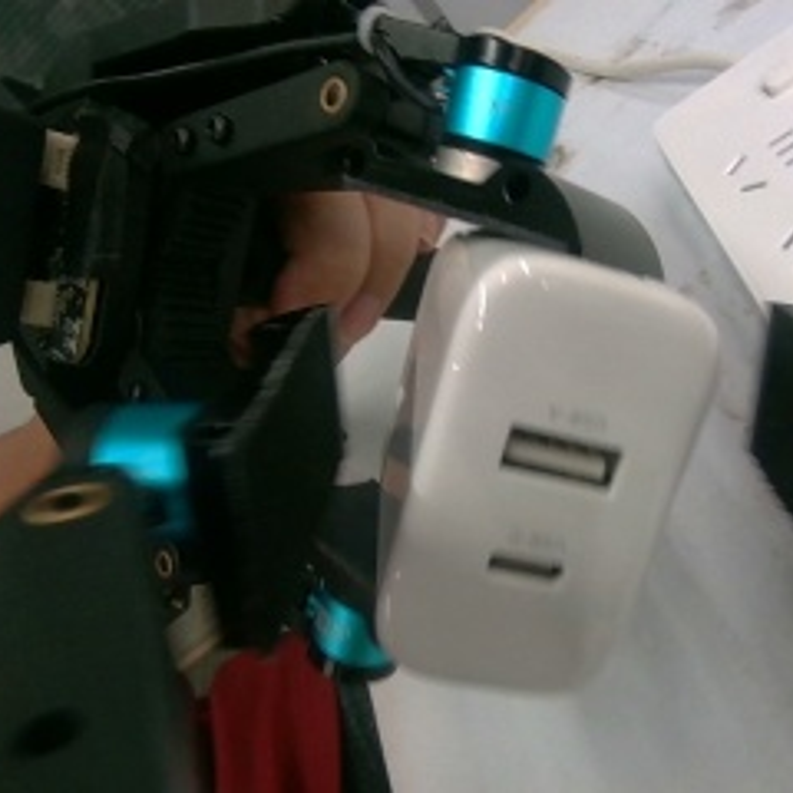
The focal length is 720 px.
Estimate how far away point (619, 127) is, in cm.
33.3
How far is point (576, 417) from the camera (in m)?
0.072
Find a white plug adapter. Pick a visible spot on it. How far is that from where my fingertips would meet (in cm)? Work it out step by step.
Where the fingertips would meet: at (548, 437), depth ≈ 11.2 cm
White plug adapter: at (563, 351), depth ≈ 7.0 cm
Forward = object depth - fingertip depth = 7.0 - 11.2 = -4.2 cm
Right of the fingertips ≈ -0.2 cm
Down from the fingertips ≈ -1.1 cm
Total distance = √(forward² + right² + down²) = √((-4.2)² + (-0.2)² + (-1.1)²) = 4.3 cm
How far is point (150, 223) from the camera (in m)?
0.136
